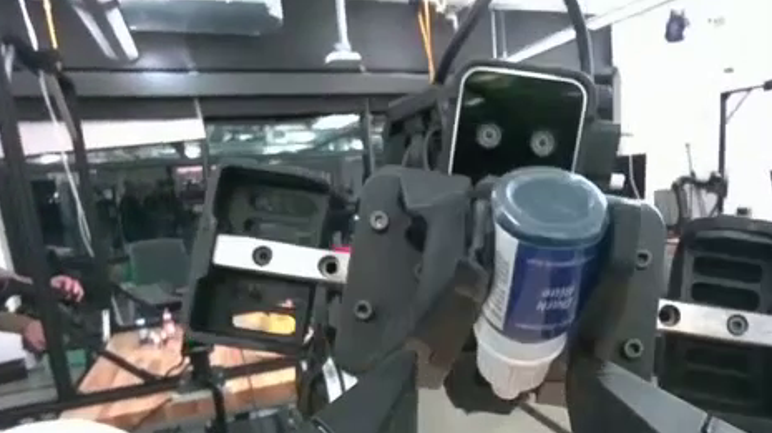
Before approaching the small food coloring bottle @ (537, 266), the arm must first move 0 cm right and 3 cm up.
